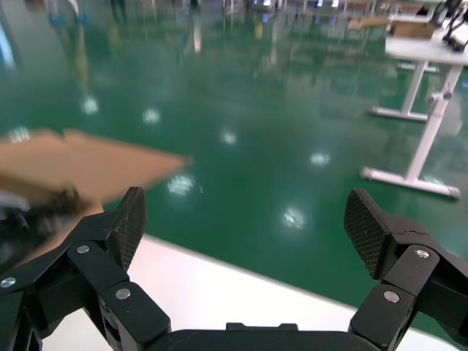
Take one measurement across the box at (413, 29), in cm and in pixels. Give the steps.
True size: about 17.6 cm
Edges: (391, 28), (434, 31)
Apparent size = sqrt((434 - 391)^2 + (31 - 28)^2) = 43 px
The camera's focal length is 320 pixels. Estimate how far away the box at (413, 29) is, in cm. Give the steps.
Distance from the camera = focal length * true size / apparent size = 320 * 17.6 / 43 = 131.0 cm
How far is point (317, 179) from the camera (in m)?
1.838
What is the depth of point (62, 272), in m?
0.094
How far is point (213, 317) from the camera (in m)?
0.337
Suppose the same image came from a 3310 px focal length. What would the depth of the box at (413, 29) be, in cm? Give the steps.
Distance from the camera = focal length * true size / apparent size = 3310 * 17.6 / 43 = 1354.8 cm
